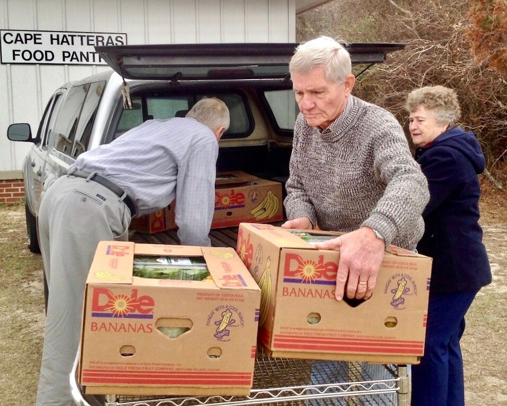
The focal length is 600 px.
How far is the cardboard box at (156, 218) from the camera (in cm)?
457.0
